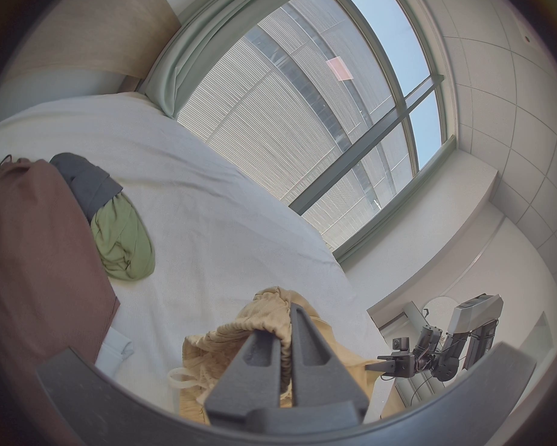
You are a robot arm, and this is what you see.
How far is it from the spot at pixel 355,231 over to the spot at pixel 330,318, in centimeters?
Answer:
169 centimeters
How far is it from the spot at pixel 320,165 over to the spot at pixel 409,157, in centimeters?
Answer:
135 centimeters
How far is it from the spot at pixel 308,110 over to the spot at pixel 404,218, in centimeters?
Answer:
176 centimeters
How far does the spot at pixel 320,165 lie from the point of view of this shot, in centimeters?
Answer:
142 centimeters
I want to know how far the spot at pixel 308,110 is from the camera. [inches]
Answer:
42 inches
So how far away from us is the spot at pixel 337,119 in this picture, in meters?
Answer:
1.17 meters
